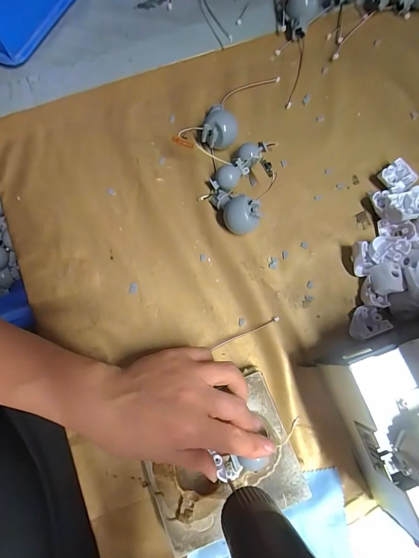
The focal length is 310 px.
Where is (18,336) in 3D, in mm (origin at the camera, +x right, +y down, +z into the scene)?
(-144, 43, 236)

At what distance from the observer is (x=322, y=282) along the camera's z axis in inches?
12.39

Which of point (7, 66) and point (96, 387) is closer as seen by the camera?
point (96, 387)

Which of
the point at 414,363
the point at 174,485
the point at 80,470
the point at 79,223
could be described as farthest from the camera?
the point at 79,223

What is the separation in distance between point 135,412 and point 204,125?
274 mm

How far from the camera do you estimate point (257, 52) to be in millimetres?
388

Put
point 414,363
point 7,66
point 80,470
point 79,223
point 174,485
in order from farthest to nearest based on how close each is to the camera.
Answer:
point 7,66, point 79,223, point 80,470, point 174,485, point 414,363

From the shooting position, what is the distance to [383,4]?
407 millimetres

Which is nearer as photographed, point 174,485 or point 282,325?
point 174,485

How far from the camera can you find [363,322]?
0.30 metres

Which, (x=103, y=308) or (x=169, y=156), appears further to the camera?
(x=169, y=156)

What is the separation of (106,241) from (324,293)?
0.23 metres

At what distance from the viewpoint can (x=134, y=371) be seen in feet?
0.75

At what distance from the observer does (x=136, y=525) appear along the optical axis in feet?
0.86

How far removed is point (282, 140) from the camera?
355 millimetres

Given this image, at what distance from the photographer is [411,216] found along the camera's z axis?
11.86 inches

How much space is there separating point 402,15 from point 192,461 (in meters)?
0.58

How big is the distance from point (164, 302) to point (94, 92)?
0.26 metres

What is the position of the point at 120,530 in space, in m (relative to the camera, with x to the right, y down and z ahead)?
(-0.075, 0.210, 0.263)

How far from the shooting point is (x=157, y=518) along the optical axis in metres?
0.27

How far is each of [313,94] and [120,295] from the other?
32.6 centimetres

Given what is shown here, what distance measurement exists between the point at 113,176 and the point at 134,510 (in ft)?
1.06

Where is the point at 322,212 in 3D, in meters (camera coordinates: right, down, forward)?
(0.122, -0.071, 0.337)
